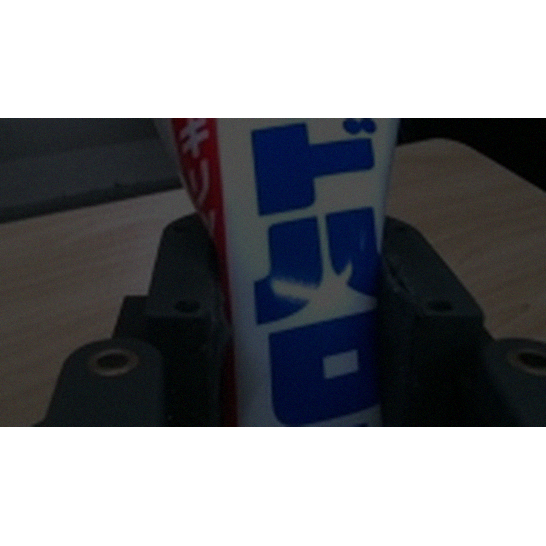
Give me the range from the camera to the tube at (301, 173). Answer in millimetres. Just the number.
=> 84
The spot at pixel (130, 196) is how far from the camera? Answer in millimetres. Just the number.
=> 1392
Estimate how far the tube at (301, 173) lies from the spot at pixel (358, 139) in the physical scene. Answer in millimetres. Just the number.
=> 9
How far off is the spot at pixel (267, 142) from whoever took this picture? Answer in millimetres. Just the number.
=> 83
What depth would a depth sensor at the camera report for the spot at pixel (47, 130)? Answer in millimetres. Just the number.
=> 1544
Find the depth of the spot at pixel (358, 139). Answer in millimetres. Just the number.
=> 85
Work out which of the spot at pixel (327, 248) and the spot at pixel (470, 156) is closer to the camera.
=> spot at pixel (327, 248)
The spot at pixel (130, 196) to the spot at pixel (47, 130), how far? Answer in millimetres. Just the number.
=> 355
